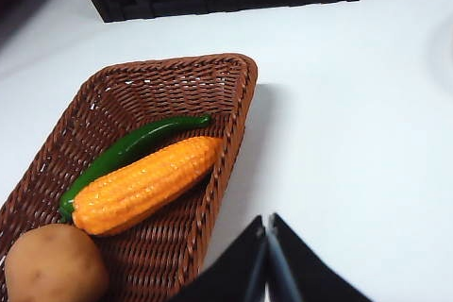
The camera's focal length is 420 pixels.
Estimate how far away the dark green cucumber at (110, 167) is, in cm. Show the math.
Real span ≈ 14.1 cm
Edge pixels: (59, 203), (186, 116)
Apparent span = √((186 - 59)² + (203 - 116)²) = 154 px
Distance = focal length · real span / apparent span = 420 · 14.1 / 154 = 38.5 cm
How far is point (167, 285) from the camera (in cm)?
33.3
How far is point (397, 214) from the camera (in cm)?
34.1
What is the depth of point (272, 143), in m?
0.427
